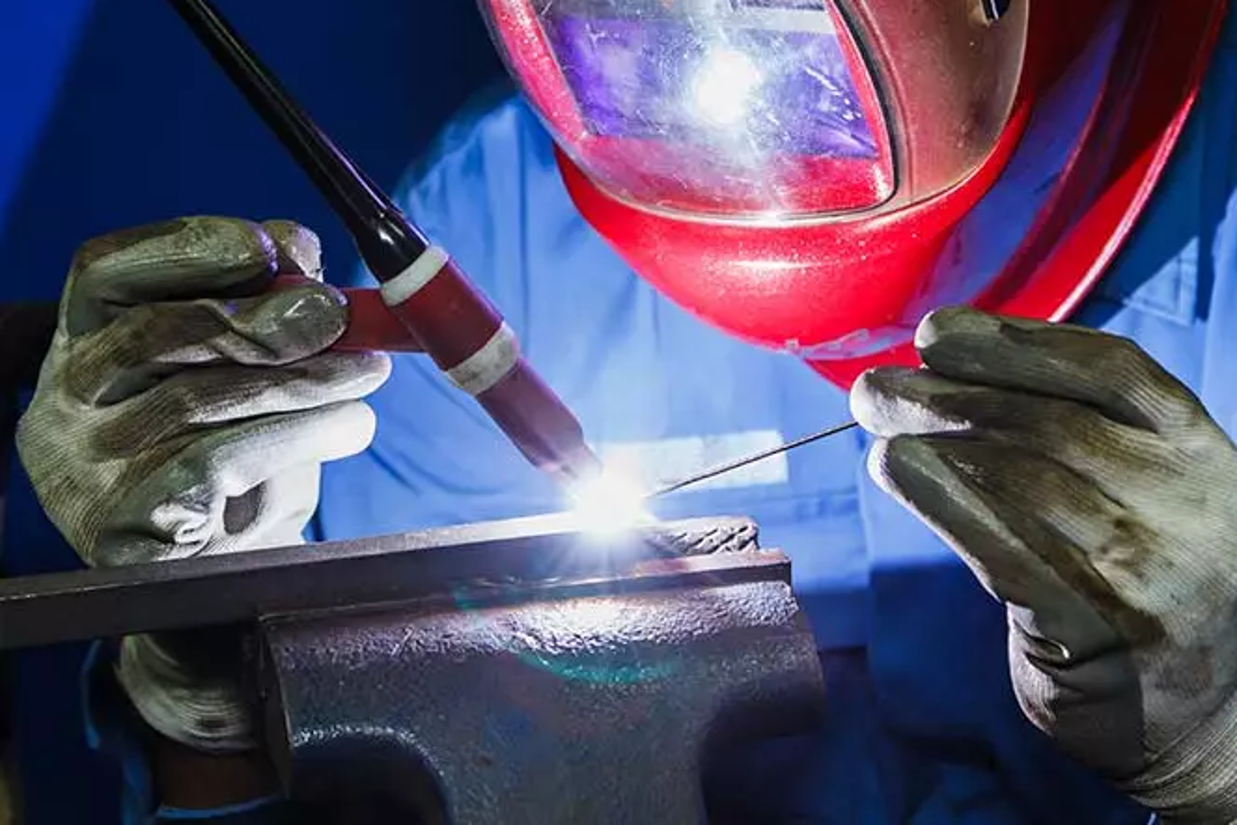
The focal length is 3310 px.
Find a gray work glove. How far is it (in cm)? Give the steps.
Position in the image: (193, 424)
Endpoints: (163, 734), (215, 219)
Apparent size = √((215 - 163)² + (734 - 219)²) = 518 px
Physical size ≈ 15.8 cm
Depth = focal length × physical size / apparent size = 3310 × 15.8 / 518 = 101.0 cm
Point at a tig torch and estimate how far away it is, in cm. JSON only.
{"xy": [400, 264], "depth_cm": 97.6}
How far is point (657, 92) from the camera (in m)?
0.981
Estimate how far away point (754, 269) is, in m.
1.012
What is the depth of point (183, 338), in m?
1.003
